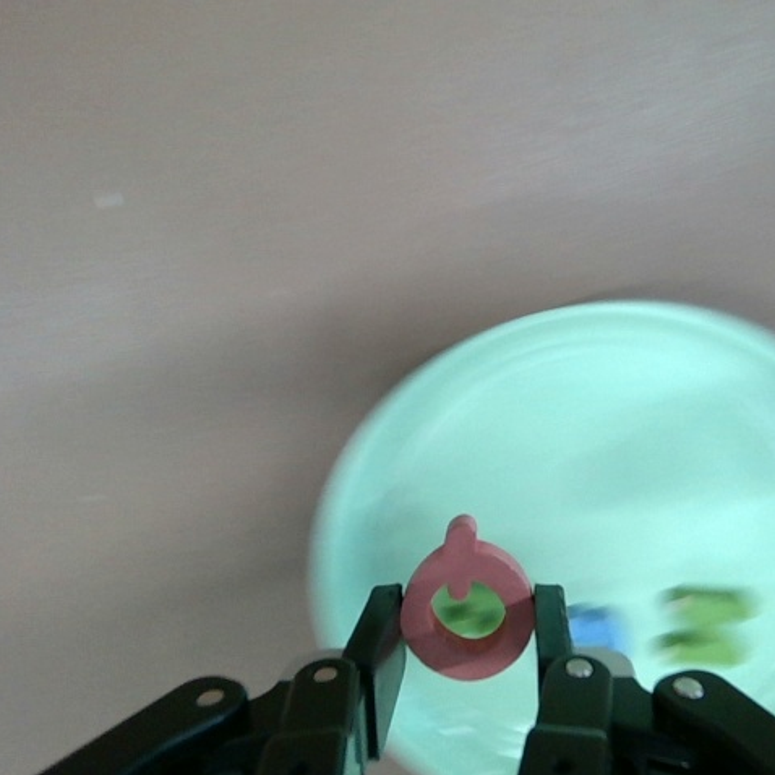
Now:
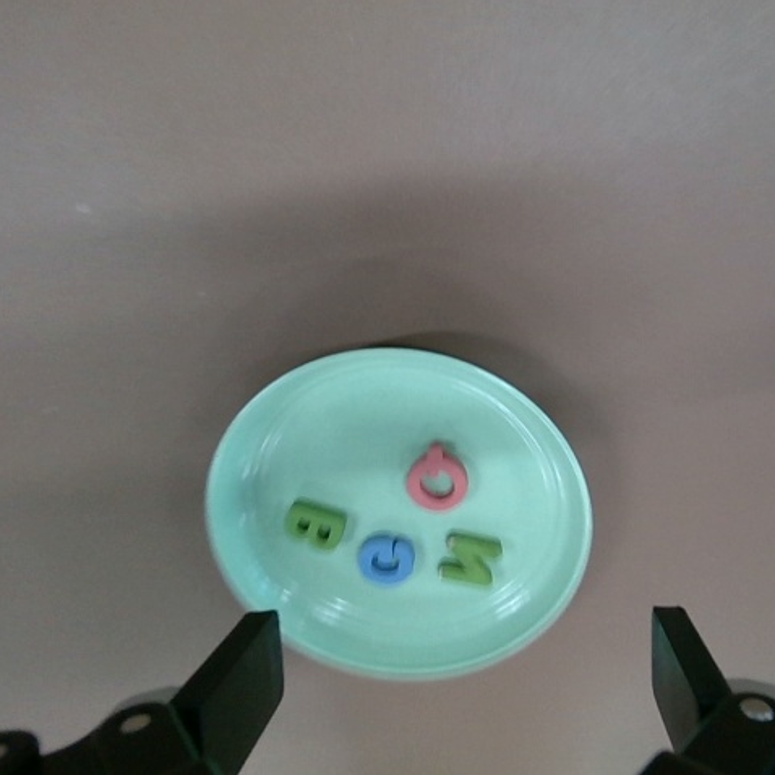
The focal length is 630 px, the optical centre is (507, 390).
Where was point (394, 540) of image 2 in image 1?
[596, 613]
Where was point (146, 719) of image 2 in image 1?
on the gripper
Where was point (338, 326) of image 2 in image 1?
[479, 304]
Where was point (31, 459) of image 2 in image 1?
[80, 573]
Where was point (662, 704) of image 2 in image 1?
on the gripper
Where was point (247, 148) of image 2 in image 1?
[327, 66]
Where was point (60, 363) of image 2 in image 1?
[105, 428]
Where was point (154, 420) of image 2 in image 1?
[238, 489]
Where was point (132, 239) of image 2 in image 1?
[183, 229]
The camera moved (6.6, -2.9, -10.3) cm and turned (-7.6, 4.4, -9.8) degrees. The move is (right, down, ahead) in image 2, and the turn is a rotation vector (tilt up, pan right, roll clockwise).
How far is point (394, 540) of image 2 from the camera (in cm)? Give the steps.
Match in image 1: (596, 613)
Lens distortion: small
With the camera's turn undone = (596, 613) rotated by (7.6, -4.4, 9.8) degrees = (514, 529)
Shift in x = 514 - 394 = 120 px
Pixels from centre = 514 - 507 = 7 px
Depth = (focal length * move right - pixels from centre * move ahead) / shift = (630 * 6.6 - 7 * (-10.3)) / 120 = (4158 - (-72.1)) / 120 = 4230.1 / 120 = 35.3 cm
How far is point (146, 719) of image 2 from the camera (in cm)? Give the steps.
Match in image 1: it moves with the camera, so can't triangulate
Depth: about 10.4 cm
